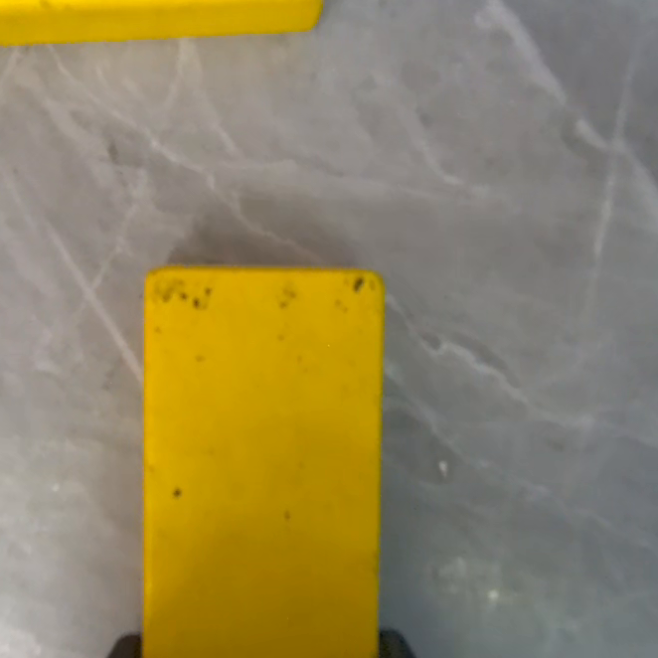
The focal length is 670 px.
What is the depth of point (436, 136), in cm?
9.6
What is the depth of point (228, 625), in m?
0.082
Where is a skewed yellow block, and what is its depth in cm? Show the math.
Pixel: (262, 341)
Edge pixels: (145, 582), (376, 585)
Apparent size = √((376 - 145)² + (585 - 582)²) = 231 px
True size ≈ 2.9 cm
Depth = focal length × true size / apparent size = 670 × 2.9 / 231 = 8.4 cm
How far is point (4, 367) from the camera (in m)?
0.097
